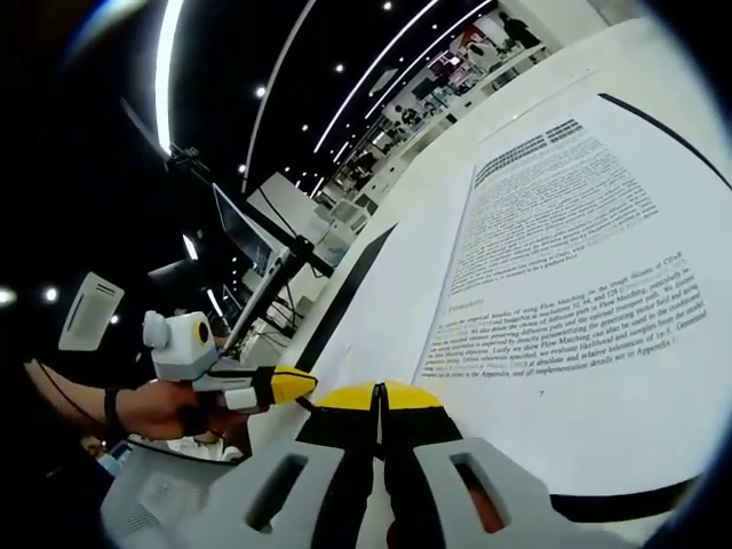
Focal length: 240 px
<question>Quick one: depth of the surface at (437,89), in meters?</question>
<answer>3.874</answer>
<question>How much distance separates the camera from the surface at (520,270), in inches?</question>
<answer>4.1</answer>
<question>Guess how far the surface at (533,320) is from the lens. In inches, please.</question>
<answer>3.2</answer>
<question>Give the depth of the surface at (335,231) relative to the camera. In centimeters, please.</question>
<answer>363.7</answer>
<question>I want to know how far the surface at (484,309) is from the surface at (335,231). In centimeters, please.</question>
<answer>366.7</answer>
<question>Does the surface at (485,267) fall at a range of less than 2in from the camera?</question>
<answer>No.</answer>
